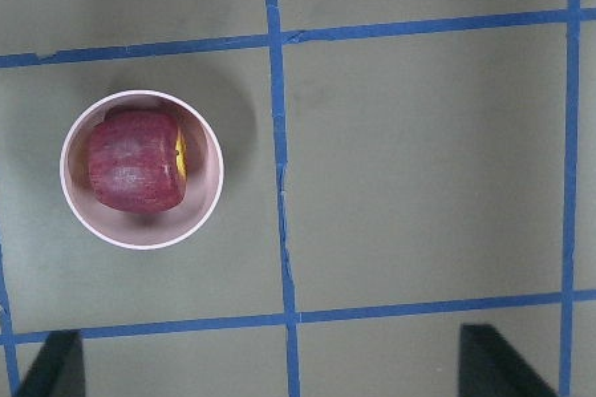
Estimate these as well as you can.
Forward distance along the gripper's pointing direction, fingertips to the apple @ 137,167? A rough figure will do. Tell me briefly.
It's 0.28 m.
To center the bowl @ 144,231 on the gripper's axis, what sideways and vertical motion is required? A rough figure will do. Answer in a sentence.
The gripper should go 0.07 m to the left and 0.06 m down.
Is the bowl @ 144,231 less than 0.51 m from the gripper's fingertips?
yes
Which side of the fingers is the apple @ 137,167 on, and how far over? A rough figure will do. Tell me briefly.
About 0.07 m to the left, I think.
